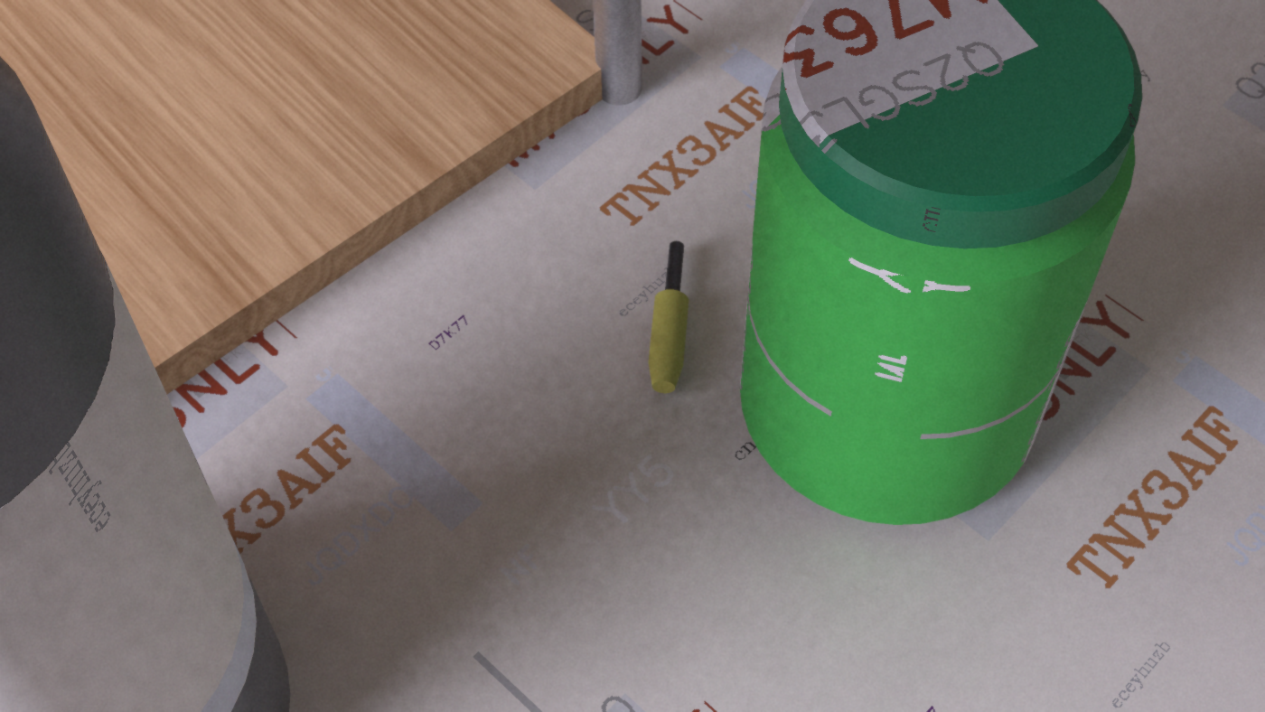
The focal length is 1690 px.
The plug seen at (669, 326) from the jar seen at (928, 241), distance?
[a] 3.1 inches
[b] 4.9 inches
[b] 4.9 inches
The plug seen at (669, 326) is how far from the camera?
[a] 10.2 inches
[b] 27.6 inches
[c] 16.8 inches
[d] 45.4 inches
[c] 16.8 inches
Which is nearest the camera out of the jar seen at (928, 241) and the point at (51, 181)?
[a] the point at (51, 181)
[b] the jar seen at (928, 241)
[a] the point at (51, 181)
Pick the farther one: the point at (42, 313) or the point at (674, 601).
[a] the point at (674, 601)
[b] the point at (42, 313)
[a] the point at (674, 601)
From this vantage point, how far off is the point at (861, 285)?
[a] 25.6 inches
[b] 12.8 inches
[b] 12.8 inches
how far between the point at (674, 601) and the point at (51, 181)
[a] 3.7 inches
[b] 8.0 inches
[b] 8.0 inches
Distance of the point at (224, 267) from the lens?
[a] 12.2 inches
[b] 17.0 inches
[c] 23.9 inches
[b] 17.0 inches
